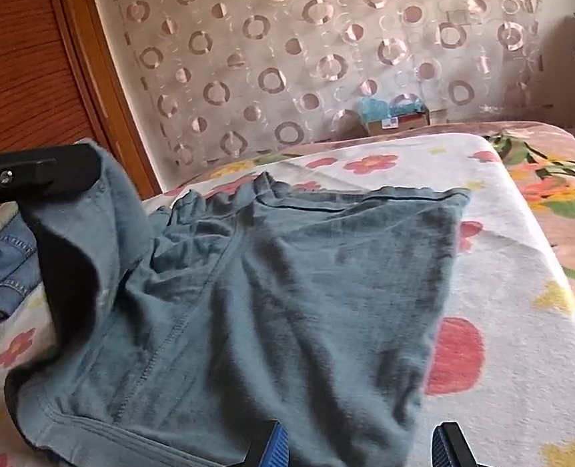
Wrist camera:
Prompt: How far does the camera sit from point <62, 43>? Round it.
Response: 121 centimeters, roughly.

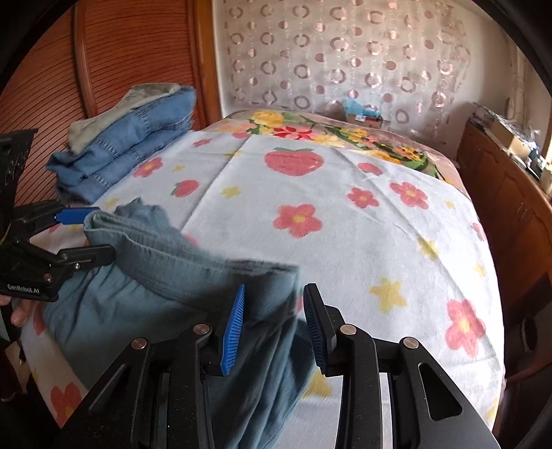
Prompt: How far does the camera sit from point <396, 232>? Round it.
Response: 18 centimeters, roughly.

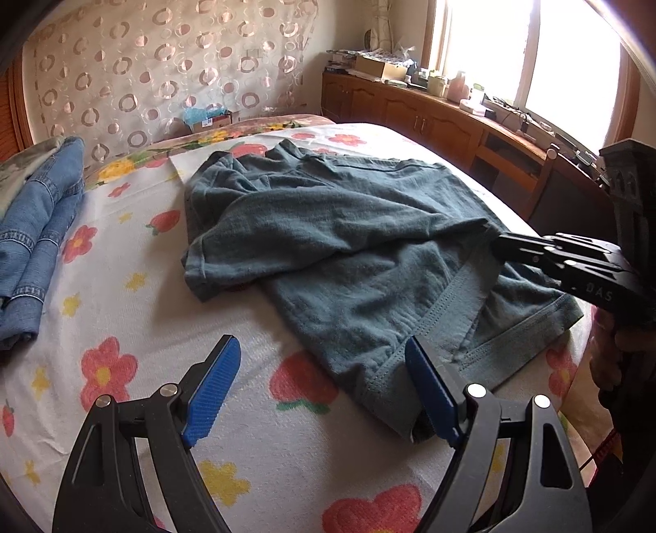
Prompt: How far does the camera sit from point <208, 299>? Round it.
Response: 14 centimeters, roughly.

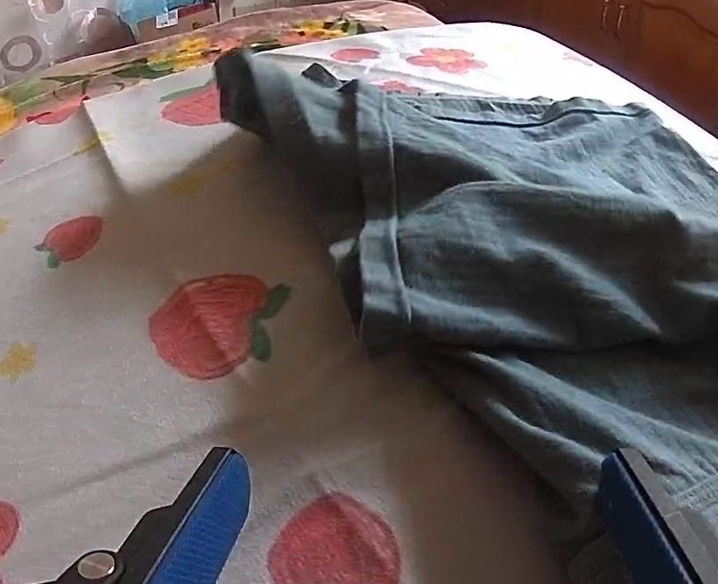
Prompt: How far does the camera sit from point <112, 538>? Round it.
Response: 13 centimeters, roughly.

